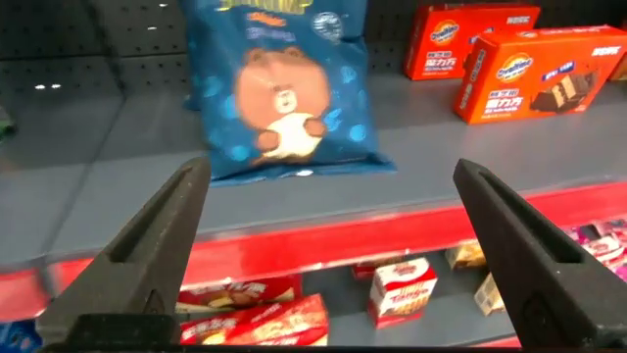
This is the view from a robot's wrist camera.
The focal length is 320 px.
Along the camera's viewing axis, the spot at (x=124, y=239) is 8.1 cm out.
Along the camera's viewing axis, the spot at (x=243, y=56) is 27.2 cm out.
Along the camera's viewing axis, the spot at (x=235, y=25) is 27.3 cm out.
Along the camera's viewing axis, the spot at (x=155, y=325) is 6.1 cm out.
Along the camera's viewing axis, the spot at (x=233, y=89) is 27.5 cm out.
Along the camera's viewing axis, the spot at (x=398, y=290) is 56.0 cm out.
